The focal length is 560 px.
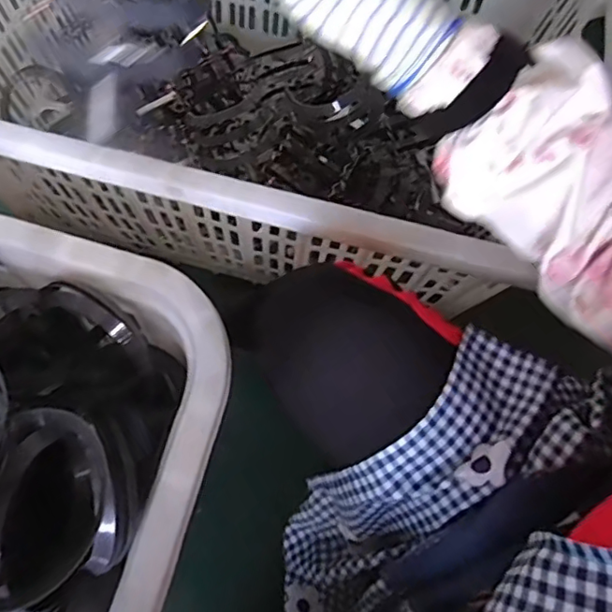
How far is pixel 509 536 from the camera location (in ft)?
1.282

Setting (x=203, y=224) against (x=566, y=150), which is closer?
(x=566, y=150)

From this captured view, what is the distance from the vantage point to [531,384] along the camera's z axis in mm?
405

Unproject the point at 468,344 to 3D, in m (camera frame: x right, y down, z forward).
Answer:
(0.112, 0.022, 0.418)

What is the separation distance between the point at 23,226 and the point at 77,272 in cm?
6.0

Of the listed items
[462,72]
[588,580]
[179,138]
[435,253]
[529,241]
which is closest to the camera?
[588,580]

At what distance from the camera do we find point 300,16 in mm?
290

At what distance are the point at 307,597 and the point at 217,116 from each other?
57.4 cm

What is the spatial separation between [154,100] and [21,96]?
0.667 feet

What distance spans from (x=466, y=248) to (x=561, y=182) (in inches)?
5.47

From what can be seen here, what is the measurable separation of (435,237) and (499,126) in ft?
0.535

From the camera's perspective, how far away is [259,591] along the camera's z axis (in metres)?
0.758

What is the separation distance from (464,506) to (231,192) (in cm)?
29.3

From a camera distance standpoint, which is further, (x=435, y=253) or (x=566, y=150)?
(x=435, y=253)

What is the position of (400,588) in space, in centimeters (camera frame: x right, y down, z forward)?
(6.2, 19.0, 43.8)

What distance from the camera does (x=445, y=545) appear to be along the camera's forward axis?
413 mm

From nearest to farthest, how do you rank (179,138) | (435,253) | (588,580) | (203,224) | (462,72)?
(588,580), (462,72), (435,253), (203,224), (179,138)

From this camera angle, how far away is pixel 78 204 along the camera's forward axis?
664mm

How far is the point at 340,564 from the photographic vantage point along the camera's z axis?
49.8 cm

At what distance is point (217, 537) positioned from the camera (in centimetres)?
80.7

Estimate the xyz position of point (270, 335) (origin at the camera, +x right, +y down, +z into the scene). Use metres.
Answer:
(-0.030, 0.019, 0.451)

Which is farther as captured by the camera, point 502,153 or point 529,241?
point 529,241

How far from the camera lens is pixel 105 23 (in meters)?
0.888
